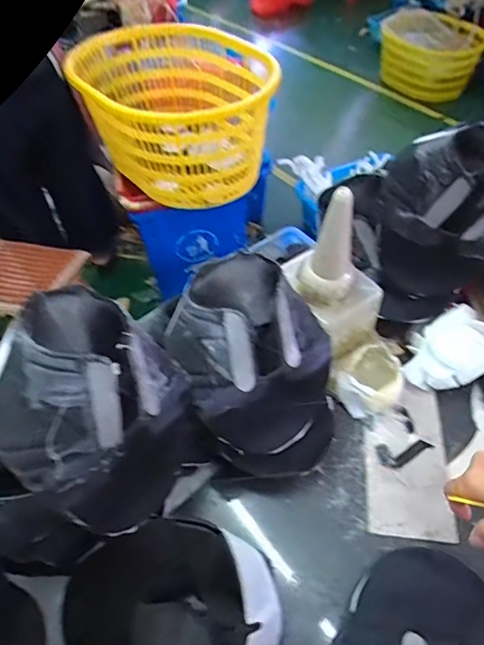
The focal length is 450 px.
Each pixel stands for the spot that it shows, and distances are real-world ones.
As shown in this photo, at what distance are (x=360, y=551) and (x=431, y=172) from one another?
0.422m

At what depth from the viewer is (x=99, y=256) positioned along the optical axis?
177.6 cm

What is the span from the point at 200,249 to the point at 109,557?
3.670 feet

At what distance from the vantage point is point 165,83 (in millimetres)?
1455

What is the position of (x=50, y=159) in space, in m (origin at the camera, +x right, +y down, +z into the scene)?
(-0.631, -0.537, 1.478)

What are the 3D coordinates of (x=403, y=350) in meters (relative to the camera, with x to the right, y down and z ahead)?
(0.227, 0.039, 0.631)

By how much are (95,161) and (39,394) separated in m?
1.467

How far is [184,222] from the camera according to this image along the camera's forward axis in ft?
4.652

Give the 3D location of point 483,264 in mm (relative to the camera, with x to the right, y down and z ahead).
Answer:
(301, -72, 560)

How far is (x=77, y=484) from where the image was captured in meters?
0.345

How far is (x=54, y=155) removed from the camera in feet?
4.857

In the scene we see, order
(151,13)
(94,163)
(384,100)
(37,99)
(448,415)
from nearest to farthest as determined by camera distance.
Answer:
(448,415)
(37,99)
(94,163)
(151,13)
(384,100)

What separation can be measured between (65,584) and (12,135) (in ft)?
4.276

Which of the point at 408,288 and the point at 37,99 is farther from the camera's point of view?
the point at 37,99

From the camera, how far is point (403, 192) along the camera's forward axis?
0.527 meters

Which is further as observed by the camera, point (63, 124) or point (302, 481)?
point (63, 124)

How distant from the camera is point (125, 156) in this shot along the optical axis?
4.066 ft

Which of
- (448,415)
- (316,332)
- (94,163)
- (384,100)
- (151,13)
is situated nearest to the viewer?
(316,332)

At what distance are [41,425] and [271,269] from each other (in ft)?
0.875

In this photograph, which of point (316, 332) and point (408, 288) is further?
point (408, 288)

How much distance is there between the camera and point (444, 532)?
0.486 m

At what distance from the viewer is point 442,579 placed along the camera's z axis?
455 mm

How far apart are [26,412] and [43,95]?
52.12 inches
